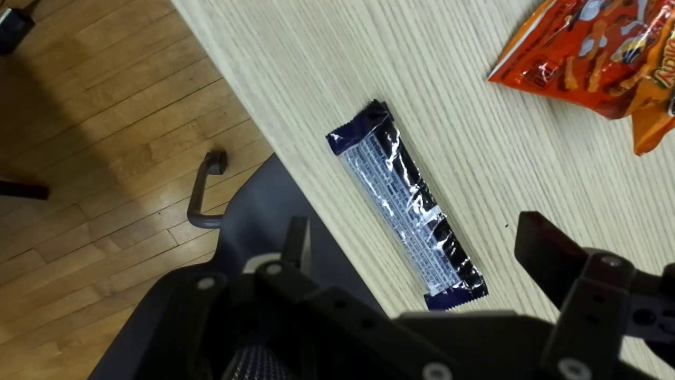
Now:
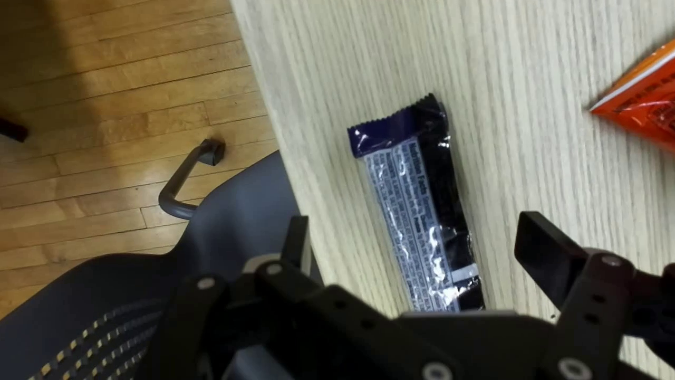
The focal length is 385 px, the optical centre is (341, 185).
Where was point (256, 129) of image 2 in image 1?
[249, 130]
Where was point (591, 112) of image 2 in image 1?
[489, 80]
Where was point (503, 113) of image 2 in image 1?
[430, 97]
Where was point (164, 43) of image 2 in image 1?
[144, 76]
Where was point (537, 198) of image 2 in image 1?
[470, 148]
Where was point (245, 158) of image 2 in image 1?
[247, 160]
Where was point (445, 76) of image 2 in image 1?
[382, 83]
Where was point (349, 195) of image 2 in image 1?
[340, 181]
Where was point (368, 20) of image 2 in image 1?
[319, 60]
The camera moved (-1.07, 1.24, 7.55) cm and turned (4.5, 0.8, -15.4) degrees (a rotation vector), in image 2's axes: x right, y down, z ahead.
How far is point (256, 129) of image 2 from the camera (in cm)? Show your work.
In image 1: (249, 130)
Lens distortion: small
Without the rotation = (249, 130) rotated by (-4.5, -0.8, 15.4) degrees = (258, 137)
Parallax in y = 137 − 129 = 8 px, too small to triangulate
Estimated depth ≈ 92.7 cm
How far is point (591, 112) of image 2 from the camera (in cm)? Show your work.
In image 1: (489, 80)
Lens distortion: small
Without the rotation = (489, 80) rotated by (-4.5, -0.8, 15.4) degrees = (499, 153)
Parallax in x = 499 − 591 = -92 px
Pixels from centre = 499 − 341 = 158 px
Depth = (focal length × move right − pixels from centre × move ahead) ÷ parallax = (385 × (-1.07) − 158 × 7.55) ÷ (-92) = (-411.95 − 1192.9) ÷ (-92) = -1604.85 ÷ (-92) = 17.4 cm
